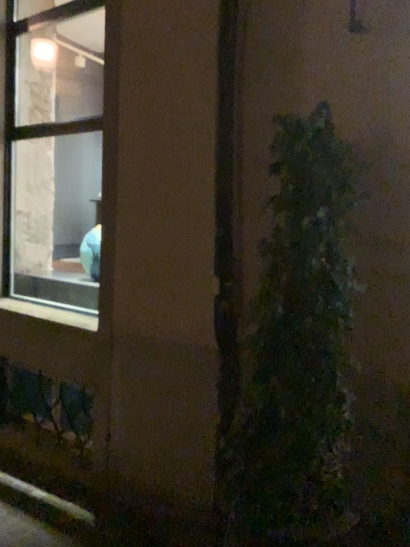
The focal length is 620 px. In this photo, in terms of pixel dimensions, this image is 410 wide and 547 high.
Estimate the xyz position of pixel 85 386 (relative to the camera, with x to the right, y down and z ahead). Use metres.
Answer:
(-0.79, 0.74, 4.09)

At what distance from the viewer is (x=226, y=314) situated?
3.31m

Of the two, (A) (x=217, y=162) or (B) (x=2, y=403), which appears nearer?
(A) (x=217, y=162)

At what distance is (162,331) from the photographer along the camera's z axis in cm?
363

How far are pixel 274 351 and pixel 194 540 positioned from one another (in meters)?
1.34

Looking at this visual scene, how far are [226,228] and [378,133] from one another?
97 cm

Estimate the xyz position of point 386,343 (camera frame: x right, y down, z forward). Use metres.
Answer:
(0.83, 0.32, 2.85)

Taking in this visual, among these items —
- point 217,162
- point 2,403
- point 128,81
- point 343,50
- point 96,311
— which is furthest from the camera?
point 2,403

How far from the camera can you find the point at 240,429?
267cm

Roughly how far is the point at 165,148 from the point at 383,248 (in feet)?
4.61

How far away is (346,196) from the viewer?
2553 mm

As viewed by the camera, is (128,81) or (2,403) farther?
(2,403)

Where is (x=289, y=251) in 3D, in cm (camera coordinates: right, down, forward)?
(35, -9, 259)

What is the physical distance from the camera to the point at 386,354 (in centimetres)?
285

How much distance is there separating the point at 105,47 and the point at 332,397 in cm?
256

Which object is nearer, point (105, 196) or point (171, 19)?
point (171, 19)

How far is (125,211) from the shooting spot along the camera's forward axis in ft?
12.4

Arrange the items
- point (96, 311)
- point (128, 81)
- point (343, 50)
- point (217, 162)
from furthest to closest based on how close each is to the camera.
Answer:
1. point (96, 311)
2. point (128, 81)
3. point (217, 162)
4. point (343, 50)

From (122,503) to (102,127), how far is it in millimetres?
2317

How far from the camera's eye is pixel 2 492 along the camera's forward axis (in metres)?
4.05

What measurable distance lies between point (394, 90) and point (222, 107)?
3.11ft

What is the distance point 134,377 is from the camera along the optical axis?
378 centimetres

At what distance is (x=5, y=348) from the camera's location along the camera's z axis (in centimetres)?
478
